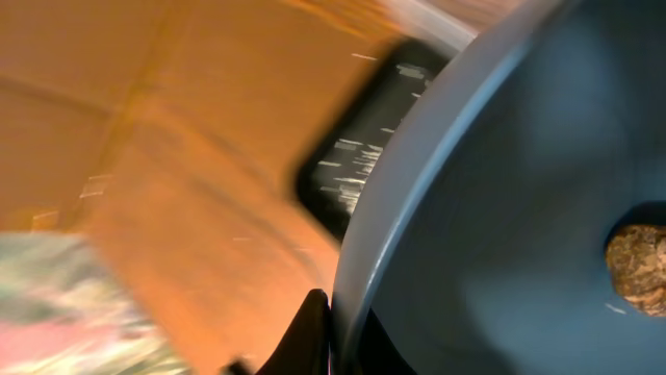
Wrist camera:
In this image, the depth of the spot at (127, 138) is roughly 50.1 centimetres.
The photo places the spot at (142, 138) at a depth of 48.7 centimetres.
The vector from the spot at (71, 238) to the spot at (219, 199) has a length of 33.2 centimetres.
